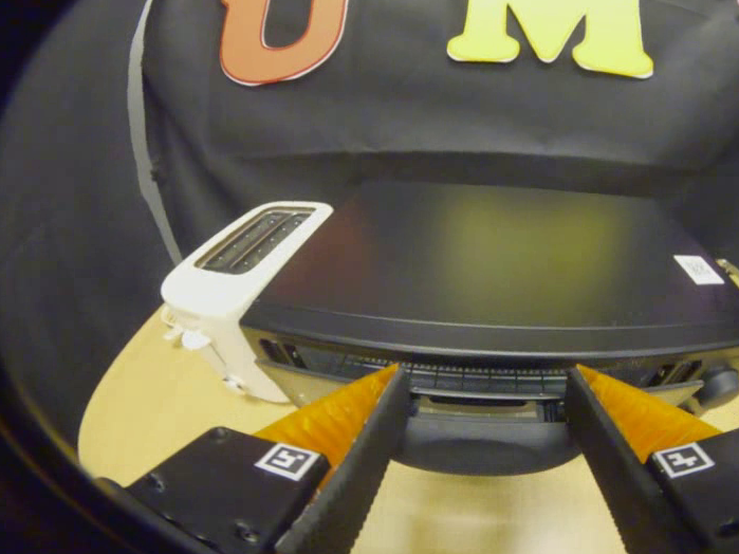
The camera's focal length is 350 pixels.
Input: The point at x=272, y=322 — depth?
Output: 7 inches.
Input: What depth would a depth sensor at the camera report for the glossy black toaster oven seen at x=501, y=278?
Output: The depth is 8 inches.
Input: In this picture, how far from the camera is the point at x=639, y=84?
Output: The camera is 13 inches from the point at x=639, y=84.
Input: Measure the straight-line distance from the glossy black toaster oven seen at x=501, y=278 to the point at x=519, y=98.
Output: That's roughly 16 inches.
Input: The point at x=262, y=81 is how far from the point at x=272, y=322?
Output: Close to 22 inches.
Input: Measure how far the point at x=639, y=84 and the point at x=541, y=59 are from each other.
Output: The distance is about 7 inches.
